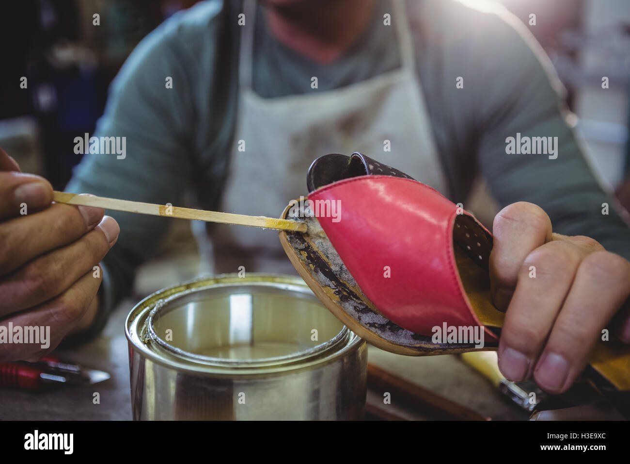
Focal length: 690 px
### How far away from the viewer does the red leather shoe upper seen at (399, 247) sit?
[a] 296 millimeters [b] 152 millimeters
[a]

### The spot at pixel (358, 222) is how far from the camera?
[a] 531 millimeters [b] 306 millimeters
[b]

### the depth at the wooden stirring stick seen at (180, 212)?
[a] 35 millimeters [b] 311 millimeters [c] 73 millimeters [d] 150 millimeters
[b]

### distance from camera to the spot at pixel (286, 228)?
[a] 583 millimeters [b] 333 millimeters
[b]

### What's the depth to the spot at pixel (393, 196)?
[a] 1288 millimeters [b] 147 millimeters [c] 625 millimeters [d] 303 millimeters
[d]

### Depth of the spot at pixel (15, 304) from the viewer?
[a] 682 millimeters [b] 348 millimeters [c] 2618 millimeters [d] 1337 millimeters
[b]

